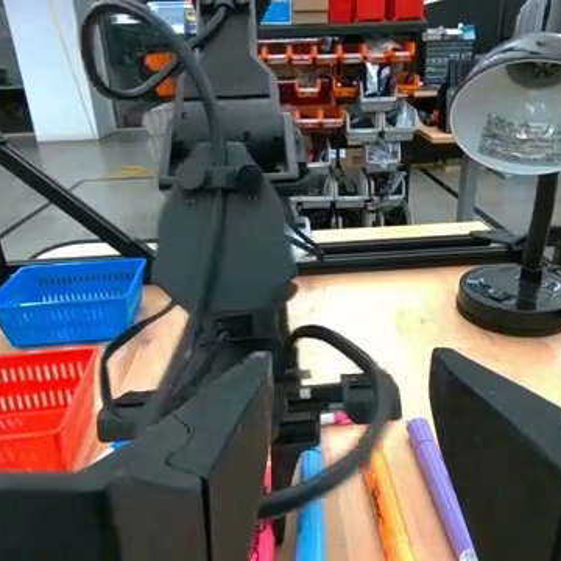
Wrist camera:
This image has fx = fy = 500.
Given the gripper's current pointing direction, how far ahead of the fingertips is the blue marker located at (315, 527)?
Answer:
0.142 metres.
Move the end effector until it points at the blue marker located at (315, 527) — how far in each direction, sideways and vertical?
Answer:
Slide 0.000 metres to the left and 0.196 metres down.
